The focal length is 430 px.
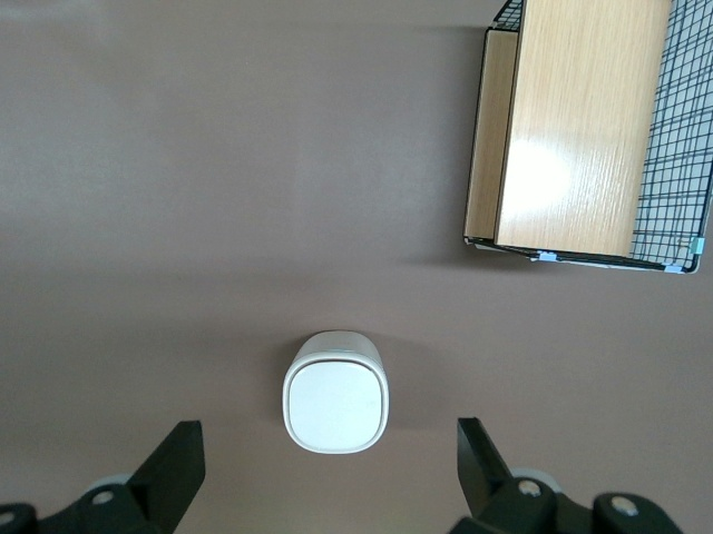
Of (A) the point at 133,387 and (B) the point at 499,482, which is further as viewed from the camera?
(A) the point at 133,387

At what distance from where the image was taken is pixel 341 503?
699 mm

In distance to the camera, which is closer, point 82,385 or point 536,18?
point 536,18

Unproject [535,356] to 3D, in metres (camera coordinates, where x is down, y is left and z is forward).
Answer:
(0.140, -0.273, 0.672)

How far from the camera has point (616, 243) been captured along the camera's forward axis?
0.497m

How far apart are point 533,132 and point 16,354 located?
80.6cm

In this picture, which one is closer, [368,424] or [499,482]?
[499,482]

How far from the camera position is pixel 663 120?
47.0 cm

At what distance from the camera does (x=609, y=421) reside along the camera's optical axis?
687 mm

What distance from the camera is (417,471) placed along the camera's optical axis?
694 mm

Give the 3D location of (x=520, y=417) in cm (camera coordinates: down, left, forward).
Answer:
(24.1, -25.5, 68.5)

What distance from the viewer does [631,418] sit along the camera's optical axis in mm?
687

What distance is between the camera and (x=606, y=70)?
18.70 inches

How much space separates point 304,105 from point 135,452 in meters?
0.607

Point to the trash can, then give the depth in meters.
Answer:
[337, 391], 0.535 meters

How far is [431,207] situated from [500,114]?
0.532 feet

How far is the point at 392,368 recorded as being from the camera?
672mm

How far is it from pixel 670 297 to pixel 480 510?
2.388 ft
